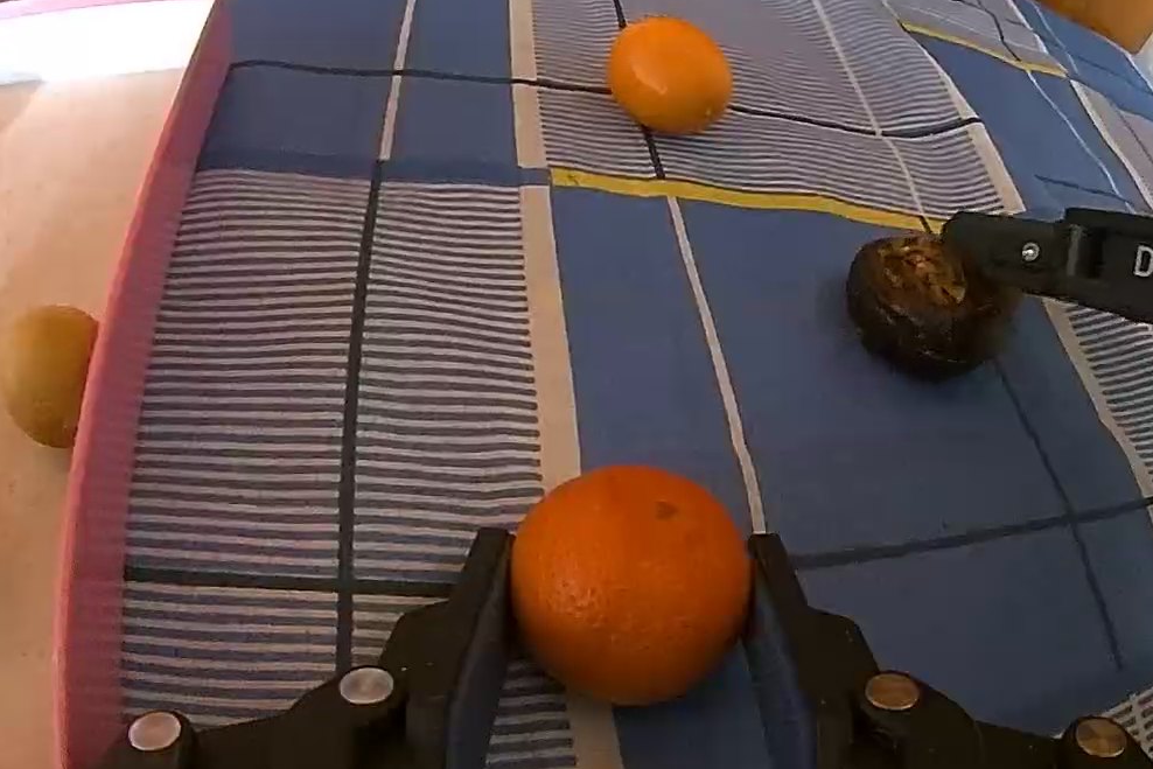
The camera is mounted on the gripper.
Which vertical rule-of-thirds line is the dark fruit at x=922, y=309 nearer to: left or right?
right
To push the orange at x=630, y=584 toward the dark fruit at x=922, y=309, which side of the orange at x=630, y=584 does my hand go on, right or left, from the camera's view?
left
If someone looks at this photo as it is, which side, right or left, should they search for the pink tray at x=134, y=298?
left
Which statement about distance from the camera is true: the orange at x=630, y=584 is nearer or the dark fruit at x=922, y=309 is nearer?
the orange is nearer
